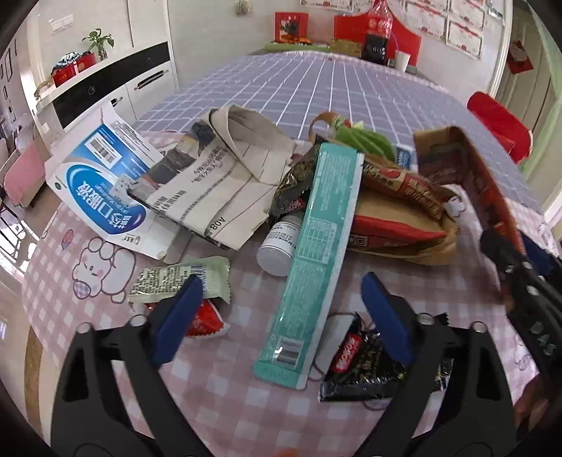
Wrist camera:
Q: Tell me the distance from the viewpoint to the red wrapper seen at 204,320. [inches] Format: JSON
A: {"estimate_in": 4.2}
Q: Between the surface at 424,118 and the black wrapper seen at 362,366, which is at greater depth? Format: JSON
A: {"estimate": "surface at 424,118"}
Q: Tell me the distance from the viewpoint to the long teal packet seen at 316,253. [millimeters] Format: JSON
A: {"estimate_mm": 118}
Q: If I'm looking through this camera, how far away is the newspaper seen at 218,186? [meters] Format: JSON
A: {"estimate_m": 0.159}
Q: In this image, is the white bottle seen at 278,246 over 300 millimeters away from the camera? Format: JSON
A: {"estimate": false}
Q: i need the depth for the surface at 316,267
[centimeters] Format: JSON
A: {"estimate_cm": 11.6}
